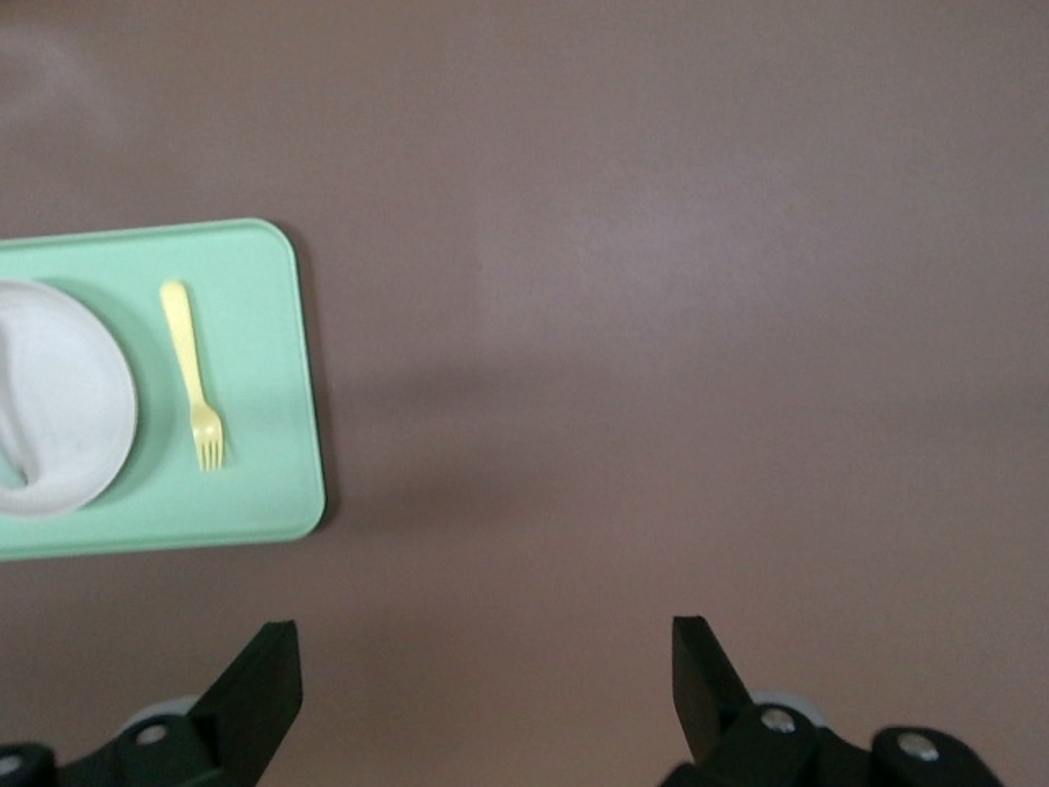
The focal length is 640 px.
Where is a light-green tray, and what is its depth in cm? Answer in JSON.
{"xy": [238, 271], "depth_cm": 51.6}
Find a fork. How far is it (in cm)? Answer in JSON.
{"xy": [205, 422], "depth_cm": 53.1}
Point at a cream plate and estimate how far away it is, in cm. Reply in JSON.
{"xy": [68, 386], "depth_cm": 53.1}
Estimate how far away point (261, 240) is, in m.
0.512
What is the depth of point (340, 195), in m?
0.508
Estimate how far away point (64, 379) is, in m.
0.530
